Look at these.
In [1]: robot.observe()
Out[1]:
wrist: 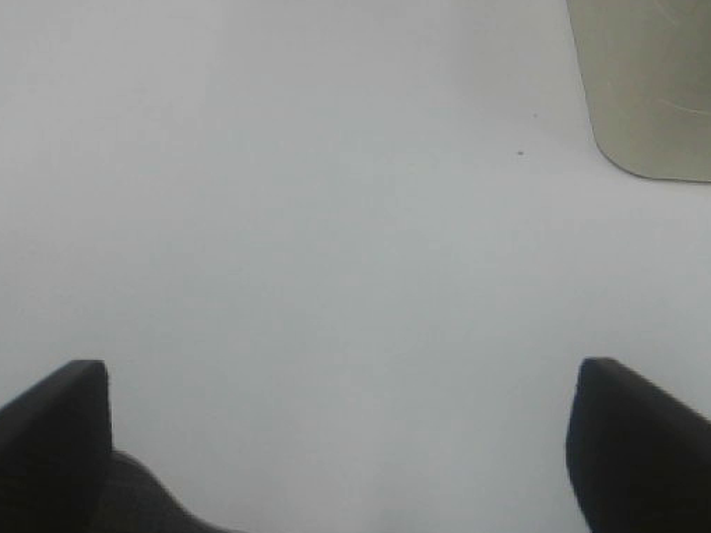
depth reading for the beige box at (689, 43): 33.3 centimetres
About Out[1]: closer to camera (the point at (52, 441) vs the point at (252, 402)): the point at (52, 441)
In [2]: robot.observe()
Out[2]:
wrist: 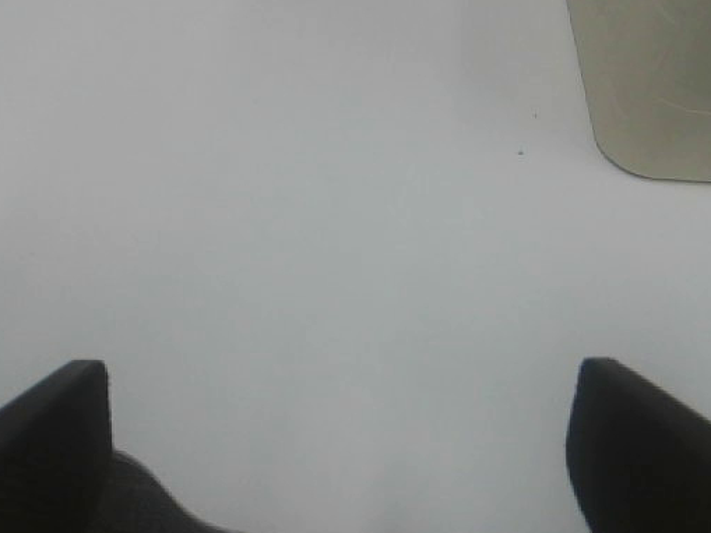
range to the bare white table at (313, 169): 40.9 centimetres
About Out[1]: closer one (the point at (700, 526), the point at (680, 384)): the point at (700, 526)
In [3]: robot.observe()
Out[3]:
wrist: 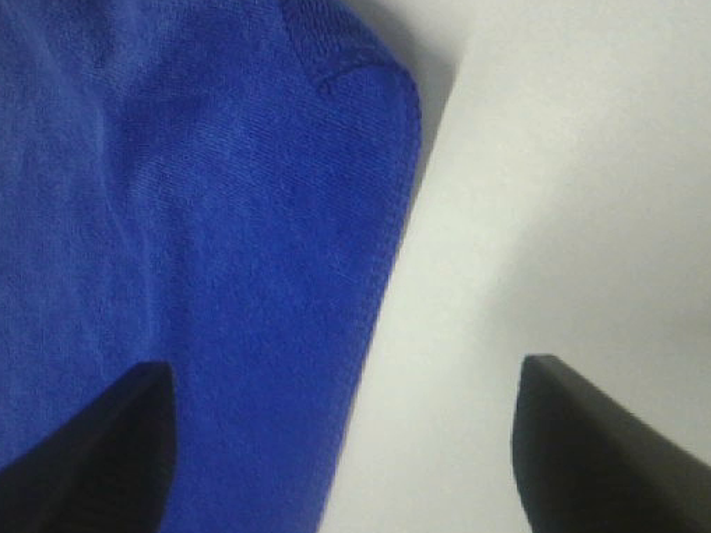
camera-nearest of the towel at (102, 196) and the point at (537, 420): the point at (537, 420)
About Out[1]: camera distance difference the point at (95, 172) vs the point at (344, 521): 8.1 centimetres
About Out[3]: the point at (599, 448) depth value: 9.1 centimetres
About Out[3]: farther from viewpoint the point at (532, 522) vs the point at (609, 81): the point at (609, 81)
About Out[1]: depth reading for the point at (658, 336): 36.9 centimetres
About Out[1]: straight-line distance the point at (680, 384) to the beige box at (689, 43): 16.6 centimetres
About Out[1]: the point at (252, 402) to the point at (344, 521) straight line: 6.9 centimetres
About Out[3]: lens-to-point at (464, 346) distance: 19.6 centimetres
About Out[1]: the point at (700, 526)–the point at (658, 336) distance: 30.6 centimetres
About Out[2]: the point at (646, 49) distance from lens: 36.0 centimetres
